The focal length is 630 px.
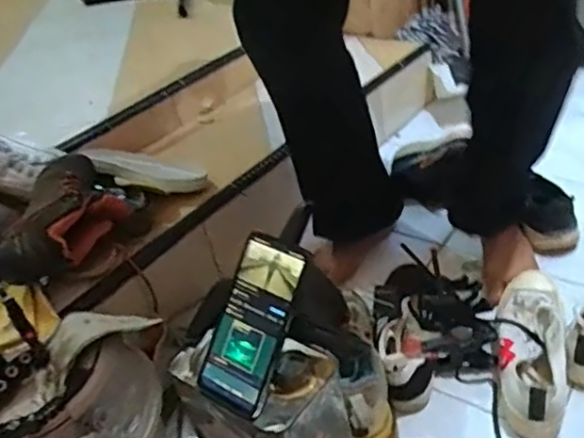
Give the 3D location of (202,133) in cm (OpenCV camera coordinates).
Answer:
(-18.7, -18.2, 135.3)

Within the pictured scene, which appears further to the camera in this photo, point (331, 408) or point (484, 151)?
point (484, 151)

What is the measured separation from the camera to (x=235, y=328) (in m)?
0.634

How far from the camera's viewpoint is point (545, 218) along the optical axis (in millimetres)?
1033

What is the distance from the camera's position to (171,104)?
1319 millimetres

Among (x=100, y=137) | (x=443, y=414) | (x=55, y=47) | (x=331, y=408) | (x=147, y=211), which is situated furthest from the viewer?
(x=55, y=47)

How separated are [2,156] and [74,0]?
1000 mm

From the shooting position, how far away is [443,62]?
1.609m

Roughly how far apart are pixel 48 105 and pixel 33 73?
110 millimetres

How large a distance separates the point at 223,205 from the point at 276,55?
30.5cm

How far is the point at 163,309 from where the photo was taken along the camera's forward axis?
975 mm

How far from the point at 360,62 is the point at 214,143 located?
37.4 centimetres

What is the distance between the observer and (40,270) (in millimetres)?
925

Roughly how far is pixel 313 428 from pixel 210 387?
0.110m

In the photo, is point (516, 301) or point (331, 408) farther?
point (516, 301)

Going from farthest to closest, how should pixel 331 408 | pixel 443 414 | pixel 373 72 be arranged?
pixel 373 72 > pixel 443 414 > pixel 331 408

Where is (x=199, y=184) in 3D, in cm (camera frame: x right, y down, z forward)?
(-15.5, -6.0, 109.6)

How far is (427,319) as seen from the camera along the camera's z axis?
91.4 centimetres

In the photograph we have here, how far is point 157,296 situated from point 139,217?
127 mm

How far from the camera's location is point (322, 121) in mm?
978

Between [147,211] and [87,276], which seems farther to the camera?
[147,211]

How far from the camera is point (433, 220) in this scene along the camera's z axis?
1.133m

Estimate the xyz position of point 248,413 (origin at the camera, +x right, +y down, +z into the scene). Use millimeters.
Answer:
(-40, 182, 608)
